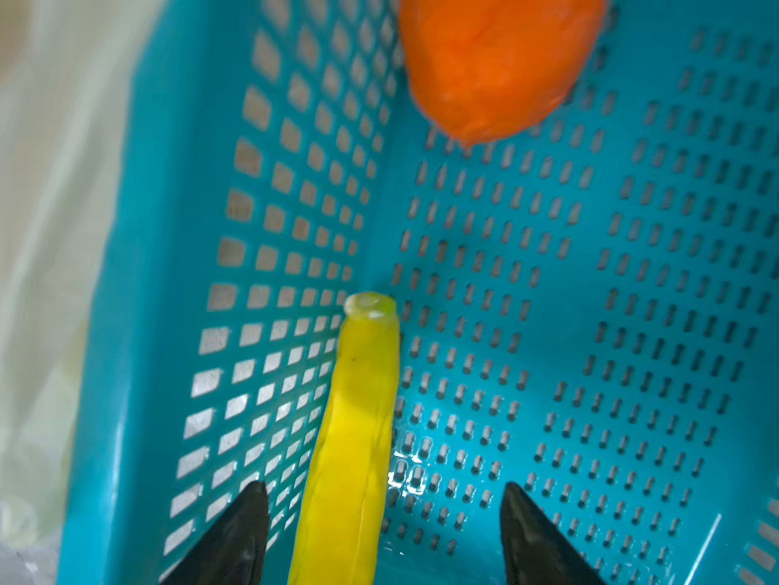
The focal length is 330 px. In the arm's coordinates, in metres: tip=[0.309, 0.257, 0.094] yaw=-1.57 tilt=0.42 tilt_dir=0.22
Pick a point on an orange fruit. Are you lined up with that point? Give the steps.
Orange fruit: at (494, 55)
Where the gripper would land: (396, 423)
Offset right in the image ≈ 0.034 m
Offset up in the image ≈ 0.124 m
Image right, in the arm's axes = (cos(yaw), sin(yaw)) = (cos(-1.57), sin(-1.57)) = (0.001, -1.000)
Image up, in the arm's axes = (-sin(yaw), cos(yaw)) = (1.000, 0.001)
Move = offset right · image right + offset up · image up = 0.034 · (0.001, -1.000) + 0.124 · (1.000, 0.001) = (0.124, -0.034) m
Target = tip + move = (0.309, 0.257) + (0.124, -0.034) = (0.433, 0.223) m
Distance to move = √(0.124² + (-0.034)²) = 0.129 m
Lined up (within 0.02 m)? 0.129 ≥ 0.02, so no
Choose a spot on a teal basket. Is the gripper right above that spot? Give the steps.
Teal basket: at (621, 264)
Where the gripper would land: (396, 423)
Offset right in the image ≈ 0.104 m
Offset up in the image ≈ 0.065 m
Image right, in the arm's axes = (cos(yaw), sin(yaw)) = (cos(-1.57), sin(-1.57)) = (0.001, -1.000)
Image up, in the arm's axes = (-sin(yaw), cos(yaw)) = (1.000, 0.001)
Move = offset right · image right + offset up · image up = 0.104 · (0.001, -1.000) + 0.065 · (1.000, 0.001) = (0.065, -0.104) m
Target = tip + move = (0.309, 0.257) + (0.065, -0.104) = (0.374, 0.153) m
Distance to move = √(0.065² + (-0.104)²) = 0.123 m
Lined up (within 0.02 m)? 0.123 ≥ 0.02, so no
